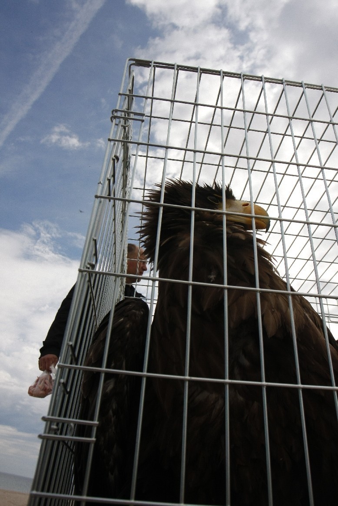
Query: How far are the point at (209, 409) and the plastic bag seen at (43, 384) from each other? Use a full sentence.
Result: The point at (209, 409) and the plastic bag seen at (43, 384) sit about 1.16 m from each other.
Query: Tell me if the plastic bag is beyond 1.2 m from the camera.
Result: Yes
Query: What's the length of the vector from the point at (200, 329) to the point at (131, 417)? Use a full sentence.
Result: Between the point at (200, 329) and the point at (131, 417), the distance is 0.44 m.
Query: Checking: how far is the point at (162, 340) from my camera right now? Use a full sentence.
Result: The point at (162, 340) has a depth from the camera of 1.69 m.
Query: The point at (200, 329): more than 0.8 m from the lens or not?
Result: Yes
